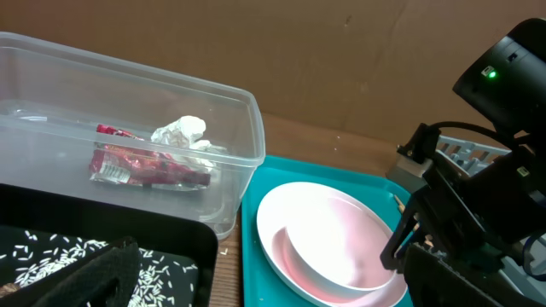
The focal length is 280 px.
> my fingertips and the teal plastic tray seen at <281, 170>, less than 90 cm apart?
Yep
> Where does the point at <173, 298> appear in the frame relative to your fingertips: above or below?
Below
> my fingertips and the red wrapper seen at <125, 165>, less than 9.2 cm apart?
Nope
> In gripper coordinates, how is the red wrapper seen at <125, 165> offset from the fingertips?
Left by 12.6 cm, down by 4.0 cm, forward by 13.5 cm
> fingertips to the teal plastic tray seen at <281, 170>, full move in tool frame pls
Right by 1.2 cm, down by 14.8 cm, forward by 31.8 cm
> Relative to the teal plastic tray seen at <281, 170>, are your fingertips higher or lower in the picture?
Lower
